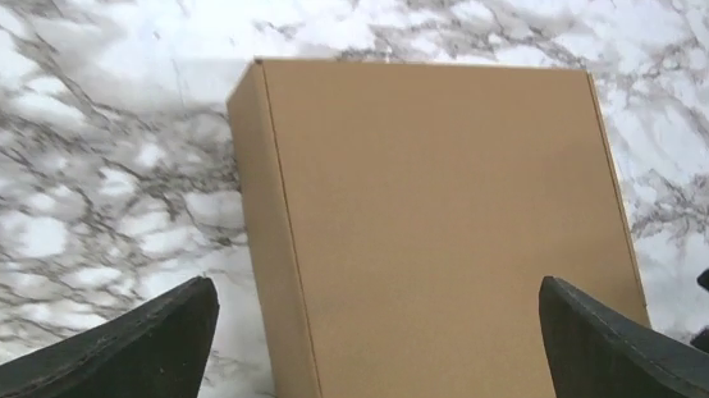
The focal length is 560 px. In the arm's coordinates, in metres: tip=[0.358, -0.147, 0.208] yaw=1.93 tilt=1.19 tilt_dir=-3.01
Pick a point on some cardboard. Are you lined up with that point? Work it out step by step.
Cardboard: at (430, 181)
Spot straight below the gripper: (219, 330)
Offset right in the image: about 0.099 m
Offset up in the image: about 0.086 m
Image right, in the arm's axes = (cos(yaw), sin(yaw)) = (cos(1.93), sin(1.93)) = (-0.352, 0.936)
Image up, in the arm's axes = (-sin(yaw), cos(yaw)) = (-0.936, -0.352)
Move = offset right * image right + offset up * image up = 0.099 * (-0.352, 0.936) + 0.086 * (-0.936, -0.352) = (-0.115, 0.062) m
New position = tip + move = (0.358, -0.147) + (-0.115, 0.062) = (0.243, -0.085) m
Length of the move = sqrt((-0.115)^2 + 0.062^2) = 0.131 m
Lined up (within 0.02 m)? 0.131 >= 0.02, so no
